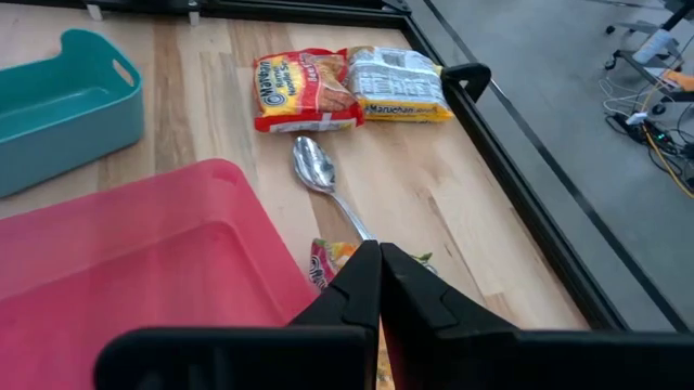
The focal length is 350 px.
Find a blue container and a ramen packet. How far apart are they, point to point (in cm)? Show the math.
Blue container: pixel (71, 95), depth ≈ 33.2 cm
Ramen packet: pixel (307, 102), depth ≈ 35.3 cm
Offset across the image ≈ 22.2 cm
Depth offset = 35.3 − 33.2 = 2.1 cm
Straight-line distance = √(offset across the image² + depth offset²) = √(22.2² + 2.1²) = 22.3 cm
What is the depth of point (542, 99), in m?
2.366
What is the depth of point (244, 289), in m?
0.272
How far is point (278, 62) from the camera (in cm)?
39.3
